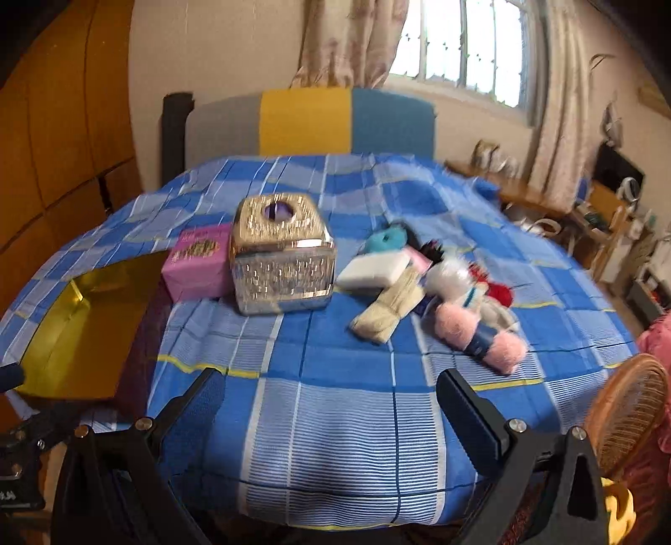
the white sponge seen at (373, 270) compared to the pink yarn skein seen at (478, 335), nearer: The pink yarn skein.
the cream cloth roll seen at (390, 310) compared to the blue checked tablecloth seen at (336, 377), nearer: The blue checked tablecloth.
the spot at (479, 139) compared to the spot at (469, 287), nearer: The spot at (469, 287).
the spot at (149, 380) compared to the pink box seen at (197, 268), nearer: The spot at (149, 380).
